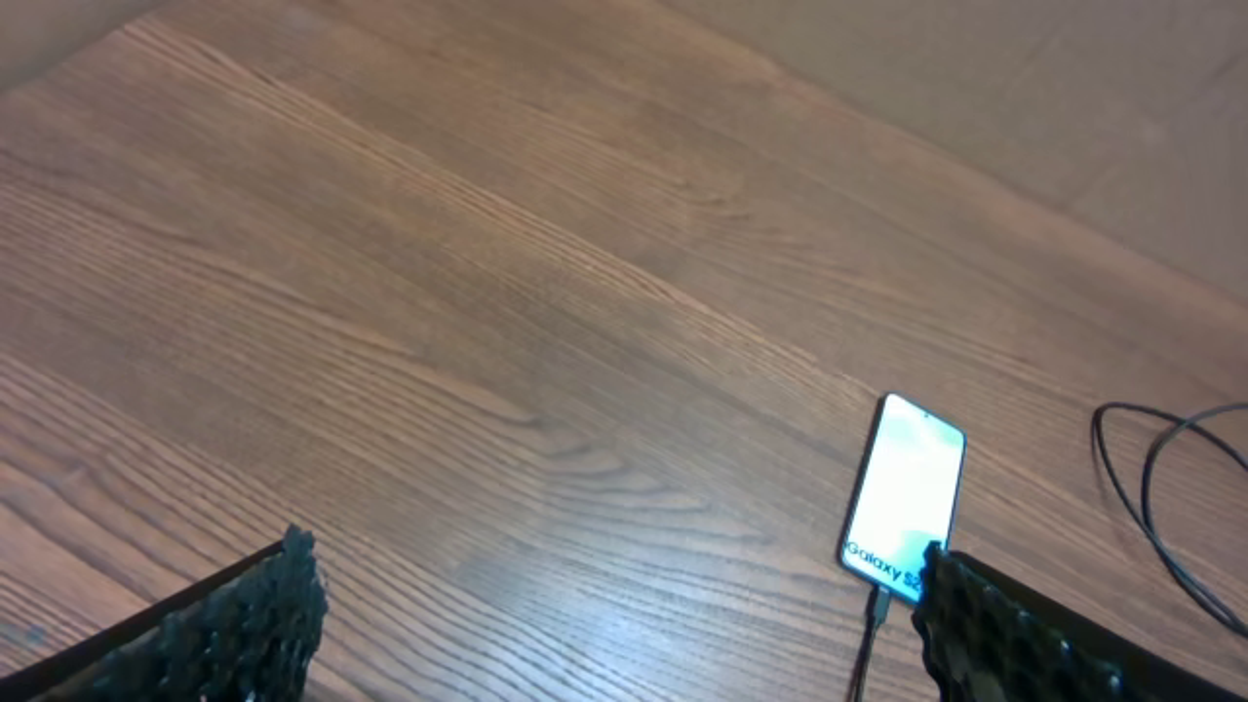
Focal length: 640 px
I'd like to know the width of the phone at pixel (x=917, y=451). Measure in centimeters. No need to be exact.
around 8 centimeters

